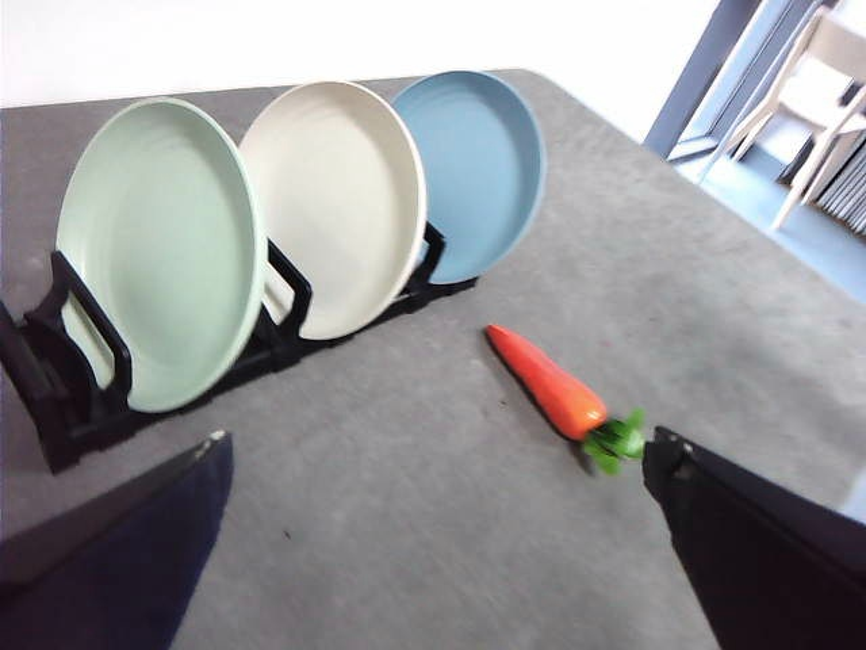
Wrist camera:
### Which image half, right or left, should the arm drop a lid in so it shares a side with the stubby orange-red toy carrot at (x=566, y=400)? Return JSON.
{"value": "right"}

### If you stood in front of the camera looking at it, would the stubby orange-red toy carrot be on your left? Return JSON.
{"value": "yes"}

